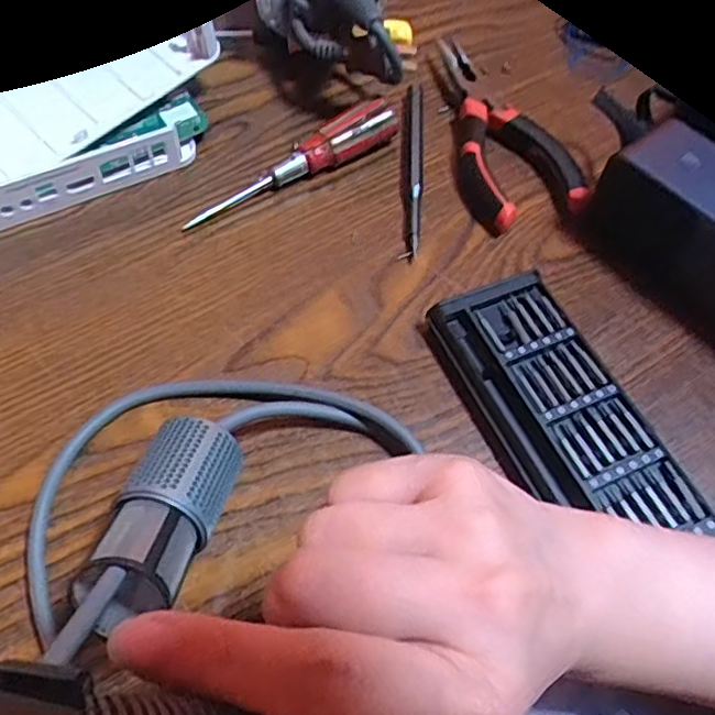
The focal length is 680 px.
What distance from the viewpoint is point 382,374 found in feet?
1.09

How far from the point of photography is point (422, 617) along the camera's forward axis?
0.15m

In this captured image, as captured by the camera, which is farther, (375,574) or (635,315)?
(635,315)

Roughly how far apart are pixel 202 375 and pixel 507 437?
0.478ft

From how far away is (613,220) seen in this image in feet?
1.21

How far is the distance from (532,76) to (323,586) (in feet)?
1.32

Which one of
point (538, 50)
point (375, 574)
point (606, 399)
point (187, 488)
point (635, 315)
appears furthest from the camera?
point (538, 50)

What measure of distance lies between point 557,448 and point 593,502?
0.03m

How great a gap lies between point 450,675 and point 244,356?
0.21 metres

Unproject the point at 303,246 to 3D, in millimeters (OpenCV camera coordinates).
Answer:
(-29, -60, 368)

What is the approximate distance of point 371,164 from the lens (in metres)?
0.40

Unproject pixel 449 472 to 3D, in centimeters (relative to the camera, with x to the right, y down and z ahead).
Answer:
(2.4, 3.0, 17.7)

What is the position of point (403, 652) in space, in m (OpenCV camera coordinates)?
(0.010, 0.063, 0.144)

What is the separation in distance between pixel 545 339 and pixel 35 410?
0.792ft

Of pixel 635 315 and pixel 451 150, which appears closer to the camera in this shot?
pixel 635 315

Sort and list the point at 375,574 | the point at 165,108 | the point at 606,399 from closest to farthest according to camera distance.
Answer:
the point at 375,574 < the point at 606,399 < the point at 165,108

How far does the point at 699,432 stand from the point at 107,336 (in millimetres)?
289

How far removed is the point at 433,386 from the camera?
1.075 ft

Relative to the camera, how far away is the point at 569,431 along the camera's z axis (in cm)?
30.6

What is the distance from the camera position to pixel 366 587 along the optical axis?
0.501ft

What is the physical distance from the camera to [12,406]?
31.3 centimetres

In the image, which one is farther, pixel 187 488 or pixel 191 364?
pixel 191 364

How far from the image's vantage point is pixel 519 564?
164mm
